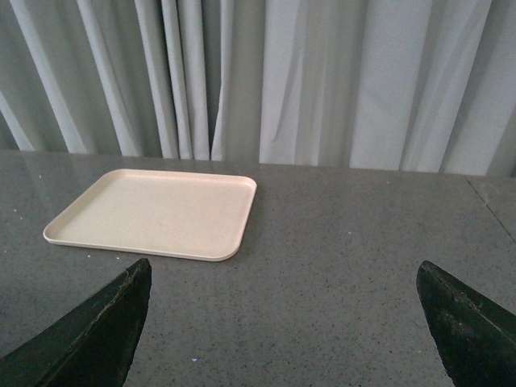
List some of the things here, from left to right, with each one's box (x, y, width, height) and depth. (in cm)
- grey curtain: [0, 0, 516, 176]; 54.8 cm
- beige tray: [44, 169, 212, 92]; 53.4 cm

